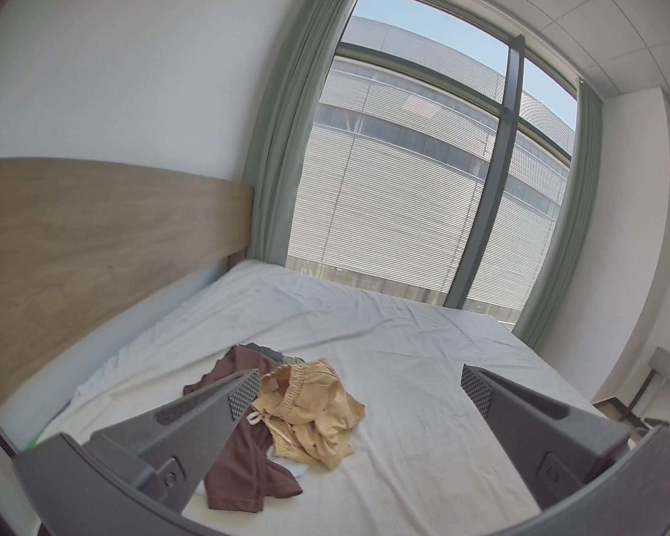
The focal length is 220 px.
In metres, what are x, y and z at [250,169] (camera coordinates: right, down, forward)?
(-0.538, -0.613, 1.252)

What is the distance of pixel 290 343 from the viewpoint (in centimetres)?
73.7

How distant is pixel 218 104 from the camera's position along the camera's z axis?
75.4cm

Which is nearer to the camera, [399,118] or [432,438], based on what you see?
[432,438]

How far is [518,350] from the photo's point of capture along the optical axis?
1022 millimetres

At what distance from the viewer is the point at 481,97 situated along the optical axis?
116.9cm

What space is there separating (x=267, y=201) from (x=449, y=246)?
4.429ft

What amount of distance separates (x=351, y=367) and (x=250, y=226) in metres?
1.073

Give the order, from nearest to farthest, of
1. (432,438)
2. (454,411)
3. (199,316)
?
1. (432,438)
2. (454,411)
3. (199,316)

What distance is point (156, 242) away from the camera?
58.4cm

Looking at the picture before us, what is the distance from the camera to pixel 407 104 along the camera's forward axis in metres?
1.278

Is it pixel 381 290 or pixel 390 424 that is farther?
pixel 381 290

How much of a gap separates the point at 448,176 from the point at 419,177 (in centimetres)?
24.1

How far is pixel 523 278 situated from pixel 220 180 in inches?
90.22

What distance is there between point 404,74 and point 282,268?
1671mm

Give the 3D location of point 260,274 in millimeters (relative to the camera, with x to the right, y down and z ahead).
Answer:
(-429, 36, 1235)

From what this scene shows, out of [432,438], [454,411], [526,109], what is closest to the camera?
[432,438]

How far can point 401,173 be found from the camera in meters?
1.404

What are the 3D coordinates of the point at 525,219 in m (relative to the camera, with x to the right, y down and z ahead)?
(1.558, -0.399, 1.371)

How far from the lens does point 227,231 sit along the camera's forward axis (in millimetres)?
1075

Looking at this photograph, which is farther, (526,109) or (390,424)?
(526,109)

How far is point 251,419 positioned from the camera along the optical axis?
39.1 cm

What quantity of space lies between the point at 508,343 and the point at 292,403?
1388 mm
